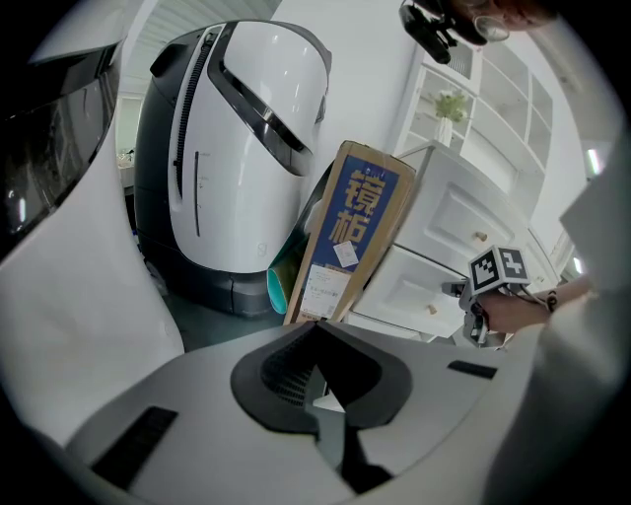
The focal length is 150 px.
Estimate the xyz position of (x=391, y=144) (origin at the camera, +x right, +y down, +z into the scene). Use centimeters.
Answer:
(35.7, -49.7, 56.6)

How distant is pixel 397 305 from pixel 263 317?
49.5 centimetres

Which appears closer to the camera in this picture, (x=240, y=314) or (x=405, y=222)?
(x=405, y=222)

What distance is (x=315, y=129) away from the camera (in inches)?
19.16

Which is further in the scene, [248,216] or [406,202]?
[248,216]

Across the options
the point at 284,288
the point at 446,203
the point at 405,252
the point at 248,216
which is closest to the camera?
the point at 446,203

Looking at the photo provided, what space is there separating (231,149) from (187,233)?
0.278m

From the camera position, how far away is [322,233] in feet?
1.037

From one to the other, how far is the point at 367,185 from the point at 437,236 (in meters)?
0.194

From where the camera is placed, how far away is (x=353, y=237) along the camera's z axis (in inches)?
12.13

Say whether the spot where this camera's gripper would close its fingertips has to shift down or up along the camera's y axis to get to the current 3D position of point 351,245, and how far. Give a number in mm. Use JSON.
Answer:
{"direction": "up", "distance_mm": 65}

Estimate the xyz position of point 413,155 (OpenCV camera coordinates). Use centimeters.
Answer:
(23.9, -23.3, 28.9)

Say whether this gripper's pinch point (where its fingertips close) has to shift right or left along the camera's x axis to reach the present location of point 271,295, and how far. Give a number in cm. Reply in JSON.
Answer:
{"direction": "left", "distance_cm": 14.2}

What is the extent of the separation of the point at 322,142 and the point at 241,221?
0.692 m

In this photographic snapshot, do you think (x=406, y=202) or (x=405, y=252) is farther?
(x=405, y=252)

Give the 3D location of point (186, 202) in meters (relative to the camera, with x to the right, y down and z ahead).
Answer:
(-0.356, -0.133, 0.327)

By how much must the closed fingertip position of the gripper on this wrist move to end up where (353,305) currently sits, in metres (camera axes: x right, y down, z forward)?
(0.106, 0.111, 0.314)

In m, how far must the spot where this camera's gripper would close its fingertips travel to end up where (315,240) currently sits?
0.230

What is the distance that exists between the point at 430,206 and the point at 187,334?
0.871m

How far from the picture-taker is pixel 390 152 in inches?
21.89

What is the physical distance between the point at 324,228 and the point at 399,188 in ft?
0.550

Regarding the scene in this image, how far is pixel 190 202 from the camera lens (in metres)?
0.327

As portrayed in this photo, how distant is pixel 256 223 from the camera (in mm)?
397

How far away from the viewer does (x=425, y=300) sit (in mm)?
360

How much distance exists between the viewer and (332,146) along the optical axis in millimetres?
739

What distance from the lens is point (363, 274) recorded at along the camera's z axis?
34.7cm

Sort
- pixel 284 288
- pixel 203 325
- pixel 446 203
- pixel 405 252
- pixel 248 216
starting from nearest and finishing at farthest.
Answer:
pixel 446 203, pixel 405 252, pixel 248 216, pixel 284 288, pixel 203 325
